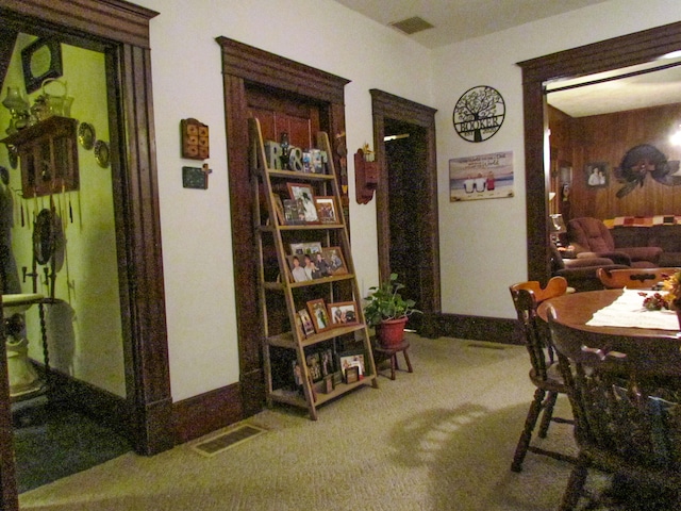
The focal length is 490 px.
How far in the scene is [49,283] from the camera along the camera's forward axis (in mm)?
3479

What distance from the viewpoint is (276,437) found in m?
2.60

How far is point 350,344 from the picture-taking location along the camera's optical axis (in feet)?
11.9

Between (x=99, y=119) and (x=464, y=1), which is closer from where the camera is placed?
(x=99, y=119)

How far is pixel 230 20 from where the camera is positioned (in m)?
2.87

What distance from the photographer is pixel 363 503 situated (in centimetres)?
195

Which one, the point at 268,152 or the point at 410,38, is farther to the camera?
the point at 410,38

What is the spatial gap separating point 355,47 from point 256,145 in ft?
4.71

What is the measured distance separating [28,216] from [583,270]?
4.93m

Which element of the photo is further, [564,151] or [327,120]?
[564,151]

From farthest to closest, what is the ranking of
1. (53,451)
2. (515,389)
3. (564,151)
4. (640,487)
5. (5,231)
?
(564,151) → (5,231) → (515,389) → (53,451) → (640,487)

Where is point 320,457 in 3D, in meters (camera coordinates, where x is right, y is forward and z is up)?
(-0.09, 2.35, -0.97)

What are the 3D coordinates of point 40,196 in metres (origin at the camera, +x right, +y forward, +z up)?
(-2.13, 3.49, 0.42)

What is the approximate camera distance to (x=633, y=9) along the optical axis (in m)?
3.71

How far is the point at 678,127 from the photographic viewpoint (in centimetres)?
716

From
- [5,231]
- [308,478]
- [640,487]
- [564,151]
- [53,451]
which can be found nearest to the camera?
[640,487]

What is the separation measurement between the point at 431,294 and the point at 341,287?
1.44m

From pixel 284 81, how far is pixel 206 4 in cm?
65

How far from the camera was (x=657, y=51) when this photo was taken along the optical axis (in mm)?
3637

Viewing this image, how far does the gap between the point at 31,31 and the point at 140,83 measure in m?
0.48

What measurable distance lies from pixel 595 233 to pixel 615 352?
19.7 feet

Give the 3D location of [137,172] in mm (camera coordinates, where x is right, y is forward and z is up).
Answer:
(-988, 2393, 402)

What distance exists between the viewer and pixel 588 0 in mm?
3770
